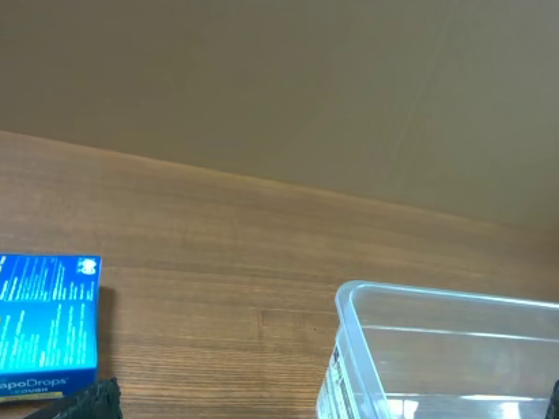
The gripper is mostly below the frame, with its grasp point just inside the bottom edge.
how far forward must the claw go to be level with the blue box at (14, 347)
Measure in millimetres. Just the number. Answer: 126
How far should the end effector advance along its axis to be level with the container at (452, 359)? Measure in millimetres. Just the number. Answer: 195
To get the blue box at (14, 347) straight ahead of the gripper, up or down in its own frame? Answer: down
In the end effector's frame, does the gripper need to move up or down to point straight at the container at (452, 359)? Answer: down
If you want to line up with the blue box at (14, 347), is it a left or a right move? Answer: left
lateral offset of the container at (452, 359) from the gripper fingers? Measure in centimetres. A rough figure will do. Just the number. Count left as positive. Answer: -9
